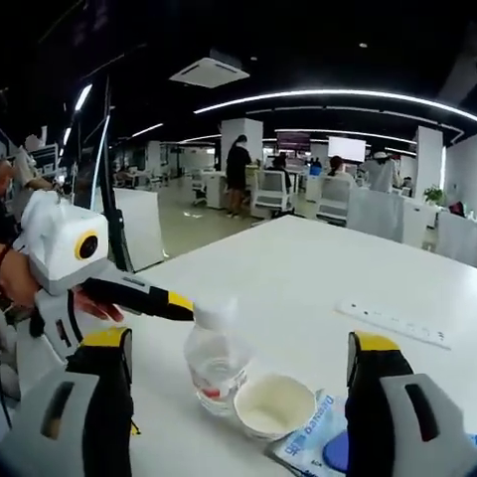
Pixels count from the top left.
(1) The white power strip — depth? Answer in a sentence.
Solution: The white power strip has a depth from the camera of 34.1 centimeters.
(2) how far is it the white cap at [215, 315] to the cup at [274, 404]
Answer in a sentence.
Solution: The cup at [274, 404] lies at a distance from the white cap at [215, 315] of about 13.2 centimeters.
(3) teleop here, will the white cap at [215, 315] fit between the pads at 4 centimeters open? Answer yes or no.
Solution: Yes.
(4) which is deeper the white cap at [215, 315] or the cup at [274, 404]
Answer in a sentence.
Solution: Of the white cap at [215, 315] and the cup at [274, 404], the more distant from the viewpoint is the cup.
